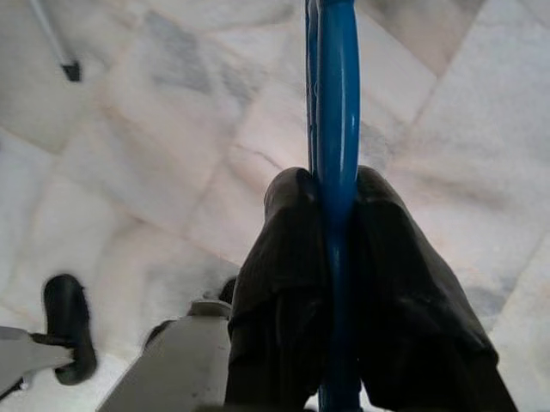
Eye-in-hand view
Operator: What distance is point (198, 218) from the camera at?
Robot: 0.634 m
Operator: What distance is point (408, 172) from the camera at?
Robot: 0.674 m
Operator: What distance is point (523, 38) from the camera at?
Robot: 0.717 m
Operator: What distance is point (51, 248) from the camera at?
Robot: 0.614 m
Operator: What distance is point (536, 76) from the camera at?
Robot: 0.717 m
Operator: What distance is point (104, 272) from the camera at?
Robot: 0.620 m
